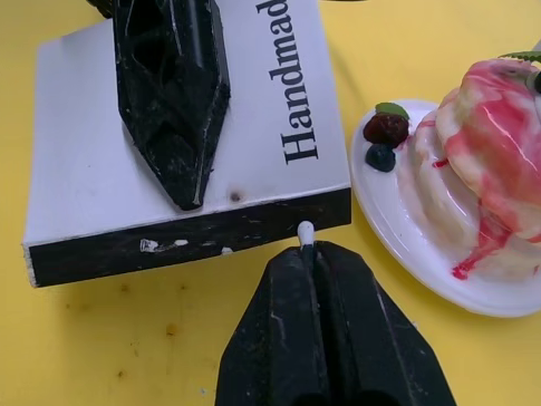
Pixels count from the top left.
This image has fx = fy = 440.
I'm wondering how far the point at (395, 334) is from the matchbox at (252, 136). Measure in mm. Approximately 60 mm
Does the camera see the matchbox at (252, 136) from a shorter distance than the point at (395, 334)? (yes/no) No
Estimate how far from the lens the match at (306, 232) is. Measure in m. Approximately 0.10 m
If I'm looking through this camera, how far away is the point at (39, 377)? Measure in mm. Approximately 123 mm
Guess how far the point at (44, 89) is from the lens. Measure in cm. Approximately 12 cm
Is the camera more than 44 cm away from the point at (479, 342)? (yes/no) No
